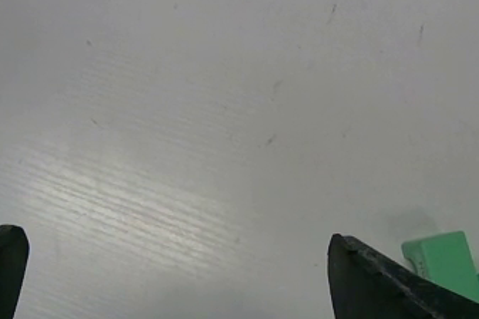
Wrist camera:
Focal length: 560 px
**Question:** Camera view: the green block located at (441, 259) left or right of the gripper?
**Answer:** I'd say right.

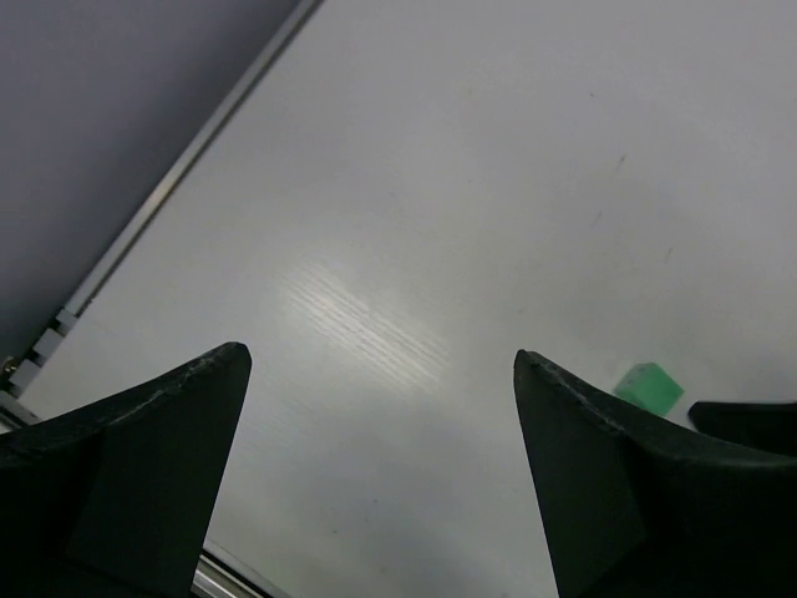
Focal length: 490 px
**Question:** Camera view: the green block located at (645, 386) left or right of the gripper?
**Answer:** I'd say right.

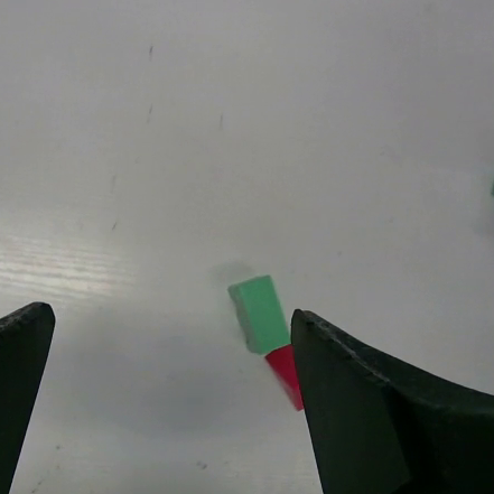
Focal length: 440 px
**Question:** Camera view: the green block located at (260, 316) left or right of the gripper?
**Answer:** I'd say right.

